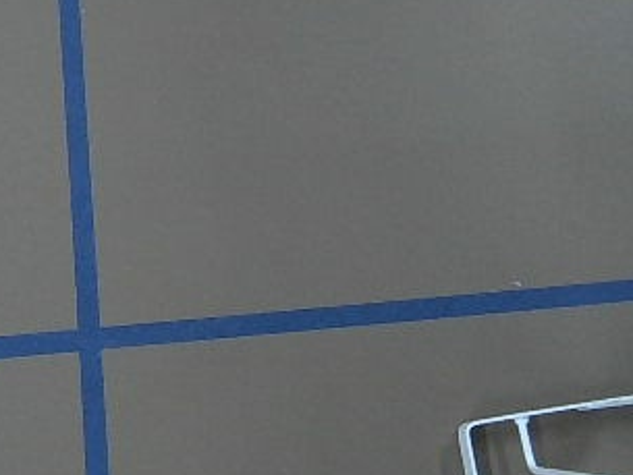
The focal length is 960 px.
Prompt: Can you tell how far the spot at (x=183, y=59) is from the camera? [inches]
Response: Approx. 18.3 inches.

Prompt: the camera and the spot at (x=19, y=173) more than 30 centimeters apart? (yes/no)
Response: Yes.

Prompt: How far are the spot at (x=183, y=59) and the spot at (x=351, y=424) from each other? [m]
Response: Approx. 0.191 meters.

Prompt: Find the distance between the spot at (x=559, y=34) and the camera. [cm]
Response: Approx. 48.6 centimeters.

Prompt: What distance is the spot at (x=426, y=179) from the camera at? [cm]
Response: Approx. 46.3 centimeters.

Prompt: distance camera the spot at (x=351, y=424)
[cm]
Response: Approx. 43.5 centimeters.

